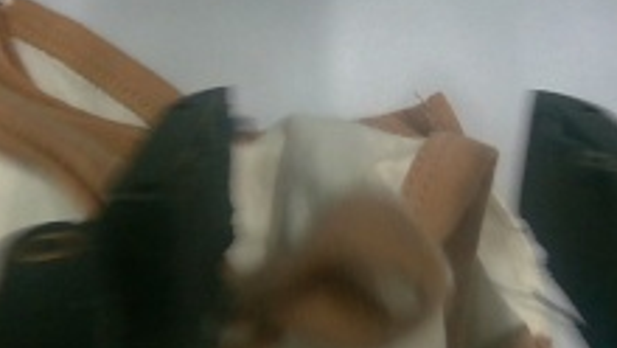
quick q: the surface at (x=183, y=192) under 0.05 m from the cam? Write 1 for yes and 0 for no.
0
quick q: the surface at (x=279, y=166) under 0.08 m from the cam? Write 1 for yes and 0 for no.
0
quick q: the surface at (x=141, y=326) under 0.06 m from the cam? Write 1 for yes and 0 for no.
0
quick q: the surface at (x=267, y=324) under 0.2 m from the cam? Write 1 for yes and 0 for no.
1
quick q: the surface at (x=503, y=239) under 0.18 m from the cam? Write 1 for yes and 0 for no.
1
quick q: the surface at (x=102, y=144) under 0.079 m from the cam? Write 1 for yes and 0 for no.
0
